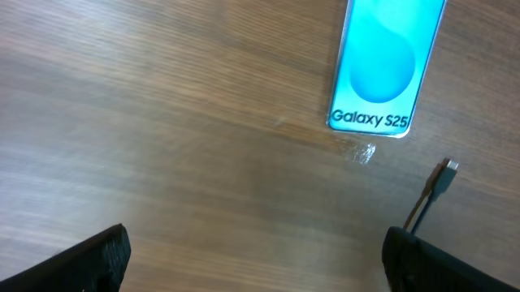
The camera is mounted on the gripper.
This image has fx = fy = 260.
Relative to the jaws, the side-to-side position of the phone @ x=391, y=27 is 94 mm to the right.
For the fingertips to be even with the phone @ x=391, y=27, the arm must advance 136 mm.
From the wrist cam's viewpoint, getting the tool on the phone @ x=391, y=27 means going up.
